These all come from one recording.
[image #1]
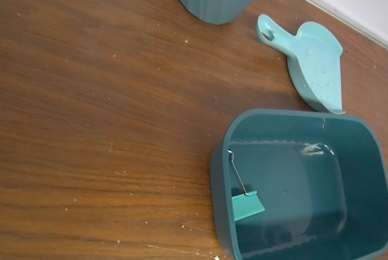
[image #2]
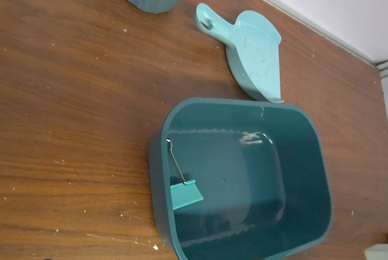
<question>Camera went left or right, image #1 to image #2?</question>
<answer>Right</answer>
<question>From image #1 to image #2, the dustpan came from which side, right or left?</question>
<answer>Right</answer>
